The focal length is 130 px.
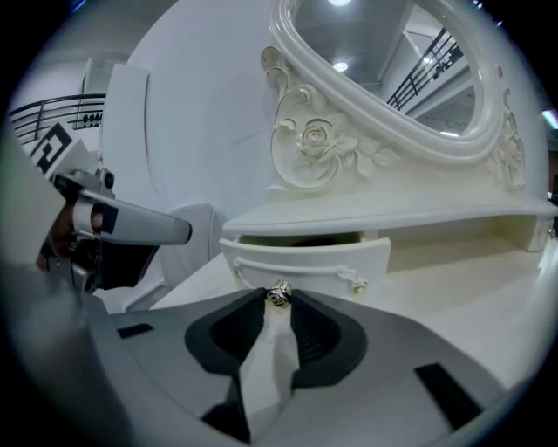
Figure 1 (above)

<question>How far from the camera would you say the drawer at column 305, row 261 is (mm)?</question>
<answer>108</answer>
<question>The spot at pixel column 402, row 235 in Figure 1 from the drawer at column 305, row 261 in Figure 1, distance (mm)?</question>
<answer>198</answer>
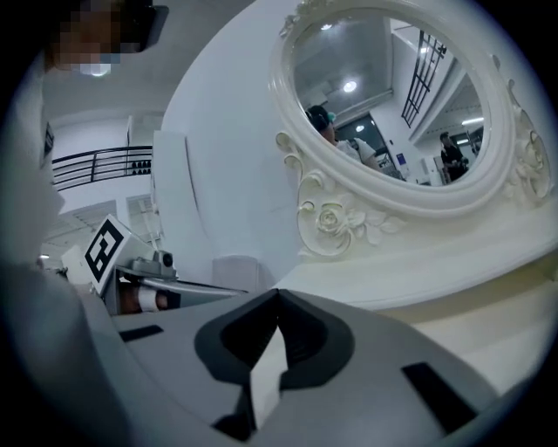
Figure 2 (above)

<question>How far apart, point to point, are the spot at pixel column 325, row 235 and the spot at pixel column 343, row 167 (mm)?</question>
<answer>142</answer>
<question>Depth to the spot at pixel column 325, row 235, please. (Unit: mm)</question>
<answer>276</answer>
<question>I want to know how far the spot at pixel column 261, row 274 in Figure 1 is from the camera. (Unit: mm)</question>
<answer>123</answer>
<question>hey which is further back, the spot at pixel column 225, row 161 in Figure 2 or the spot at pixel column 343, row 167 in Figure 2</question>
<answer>spot at pixel column 225, row 161 in Figure 2</answer>
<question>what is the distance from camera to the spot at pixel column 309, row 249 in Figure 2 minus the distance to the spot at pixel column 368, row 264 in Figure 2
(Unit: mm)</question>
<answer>89</answer>
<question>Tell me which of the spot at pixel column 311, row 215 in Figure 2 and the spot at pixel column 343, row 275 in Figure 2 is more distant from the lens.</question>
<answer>spot at pixel column 311, row 215 in Figure 2</answer>
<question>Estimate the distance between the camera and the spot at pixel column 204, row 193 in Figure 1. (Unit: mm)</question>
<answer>385</answer>
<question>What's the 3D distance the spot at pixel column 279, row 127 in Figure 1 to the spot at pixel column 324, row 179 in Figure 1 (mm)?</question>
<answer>122</answer>
